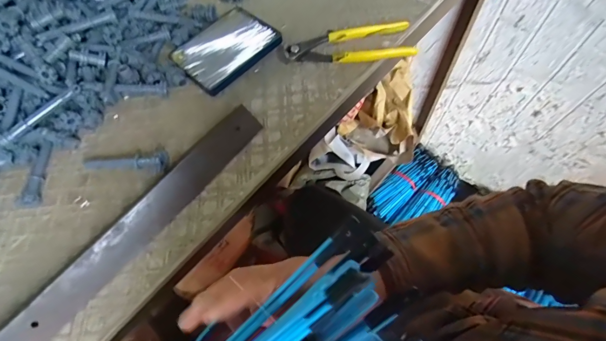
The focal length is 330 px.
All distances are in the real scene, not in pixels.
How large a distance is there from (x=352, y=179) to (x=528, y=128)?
462 millimetres

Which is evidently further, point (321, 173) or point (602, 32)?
point (321, 173)

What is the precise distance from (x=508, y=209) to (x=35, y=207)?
0.47m

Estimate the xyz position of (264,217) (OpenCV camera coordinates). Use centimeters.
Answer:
(-11.4, 13.9, 98.3)

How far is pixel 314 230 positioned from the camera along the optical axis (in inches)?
22.58

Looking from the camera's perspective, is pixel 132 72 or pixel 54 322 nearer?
pixel 54 322

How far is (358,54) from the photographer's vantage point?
409 millimetres

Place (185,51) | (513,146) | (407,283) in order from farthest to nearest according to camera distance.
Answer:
(513,146), (185,51), (407,283)

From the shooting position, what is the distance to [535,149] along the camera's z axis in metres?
0.86

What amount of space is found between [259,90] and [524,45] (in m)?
0.60

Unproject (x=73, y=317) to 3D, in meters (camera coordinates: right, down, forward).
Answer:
(-0.212, 0.136, 0.305)

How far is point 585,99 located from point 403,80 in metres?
0.39

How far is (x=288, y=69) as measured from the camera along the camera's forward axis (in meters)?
0.42

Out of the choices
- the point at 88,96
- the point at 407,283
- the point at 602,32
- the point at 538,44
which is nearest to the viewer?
the point at 407,283

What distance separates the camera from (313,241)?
0.58 m

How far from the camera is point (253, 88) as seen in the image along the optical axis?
411 mm

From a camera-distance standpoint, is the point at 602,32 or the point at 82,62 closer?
the point at 82,62

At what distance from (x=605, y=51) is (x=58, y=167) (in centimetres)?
88.1

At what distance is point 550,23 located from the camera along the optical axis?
0.62 metres

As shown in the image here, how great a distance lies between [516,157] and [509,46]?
0.35 meters

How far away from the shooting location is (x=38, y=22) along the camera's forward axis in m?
0.39

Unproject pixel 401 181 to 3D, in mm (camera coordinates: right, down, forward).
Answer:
(317, 37, 1058)

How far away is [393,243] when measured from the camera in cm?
27.3
